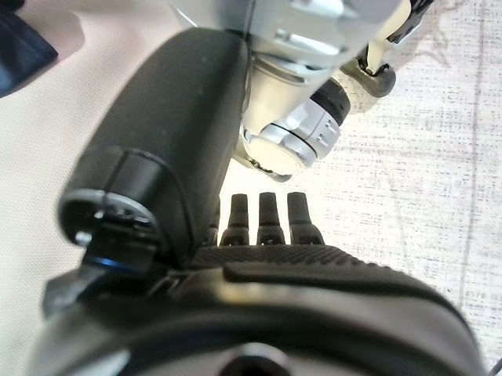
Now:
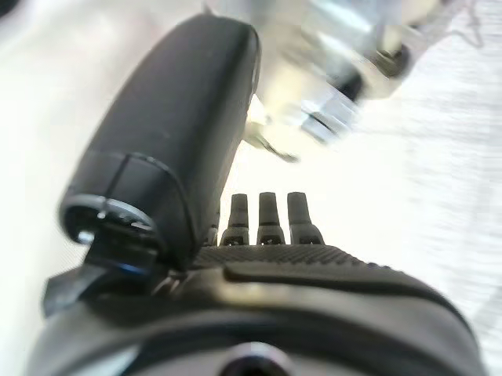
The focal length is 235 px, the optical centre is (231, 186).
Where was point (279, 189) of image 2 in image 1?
hidden
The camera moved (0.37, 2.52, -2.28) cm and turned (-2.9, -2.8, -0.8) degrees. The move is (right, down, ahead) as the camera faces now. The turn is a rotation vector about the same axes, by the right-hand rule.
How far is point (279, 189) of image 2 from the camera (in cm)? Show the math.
In image 1: hidden, so can't triangulate
Depth by eye ≈ 63.5 cm
